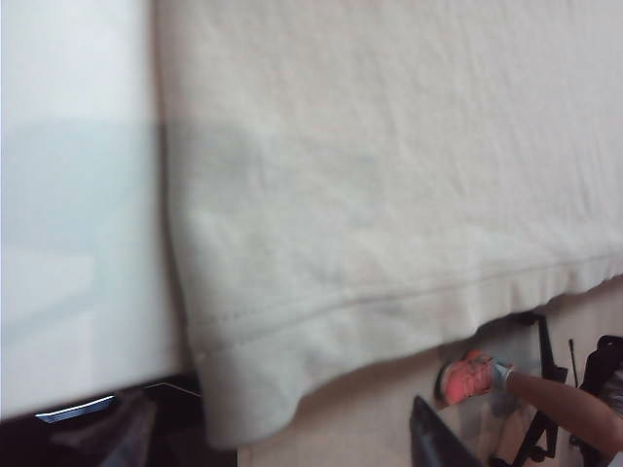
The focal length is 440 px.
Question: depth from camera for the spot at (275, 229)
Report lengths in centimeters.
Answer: roughly 11.4 centimeters

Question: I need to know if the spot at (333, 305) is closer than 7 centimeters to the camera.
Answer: nope

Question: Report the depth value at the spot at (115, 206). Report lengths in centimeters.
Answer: roughly 8.8 centimeters

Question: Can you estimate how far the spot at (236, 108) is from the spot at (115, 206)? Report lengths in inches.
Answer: roughly 1.5 inches

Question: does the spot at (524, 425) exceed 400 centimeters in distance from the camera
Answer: nope

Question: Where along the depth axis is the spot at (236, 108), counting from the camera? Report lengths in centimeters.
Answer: roughly 10.7 centimeters

